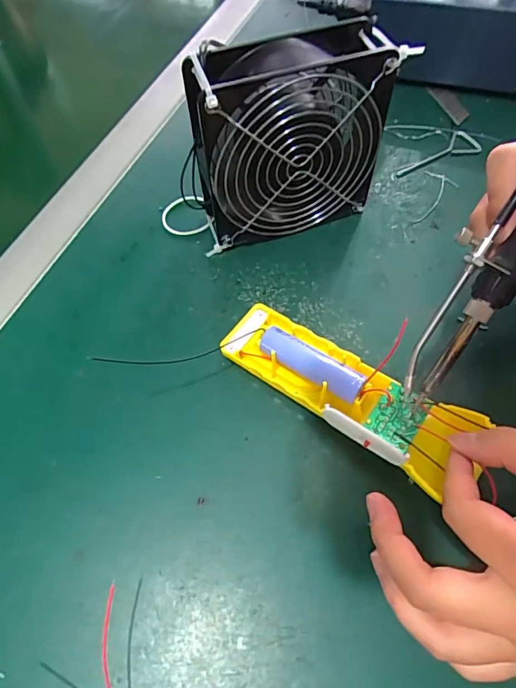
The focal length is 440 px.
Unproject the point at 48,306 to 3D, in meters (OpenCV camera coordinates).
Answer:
(-0.150, -0.027, 0.316)

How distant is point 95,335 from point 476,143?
1.142 feet

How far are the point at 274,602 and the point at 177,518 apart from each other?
68mm

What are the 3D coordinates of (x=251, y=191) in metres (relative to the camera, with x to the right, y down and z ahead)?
(-0.004, -0.101, 0.294)

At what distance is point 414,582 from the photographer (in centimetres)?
18.8

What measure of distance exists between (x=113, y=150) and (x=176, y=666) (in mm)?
375

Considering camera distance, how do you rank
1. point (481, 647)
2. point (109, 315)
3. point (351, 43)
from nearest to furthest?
point (481, 647), point (351, 43), point (109, 315)

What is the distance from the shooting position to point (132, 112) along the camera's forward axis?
403 millimetres

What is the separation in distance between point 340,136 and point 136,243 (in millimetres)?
168

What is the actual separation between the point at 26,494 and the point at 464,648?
237 millimetres

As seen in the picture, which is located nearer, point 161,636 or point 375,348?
point 161,636

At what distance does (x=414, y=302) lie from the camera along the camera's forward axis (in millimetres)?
310

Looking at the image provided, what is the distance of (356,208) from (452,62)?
18.0 cm

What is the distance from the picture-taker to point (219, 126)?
0.249 metres

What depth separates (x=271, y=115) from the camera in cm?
25.1

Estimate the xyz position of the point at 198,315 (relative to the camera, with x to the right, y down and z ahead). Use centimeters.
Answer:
(-4.2, -2.0, 31.1)

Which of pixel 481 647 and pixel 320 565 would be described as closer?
pixel 481 647

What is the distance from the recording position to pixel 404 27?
37.8 cm

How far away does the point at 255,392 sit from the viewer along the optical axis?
282 mm

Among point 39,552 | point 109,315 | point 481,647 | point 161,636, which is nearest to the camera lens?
point 481,647

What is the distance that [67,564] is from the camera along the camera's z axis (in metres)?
0.239

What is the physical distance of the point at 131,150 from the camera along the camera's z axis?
39.0 centimetres

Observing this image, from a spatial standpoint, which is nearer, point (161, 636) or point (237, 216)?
point (161, 636)
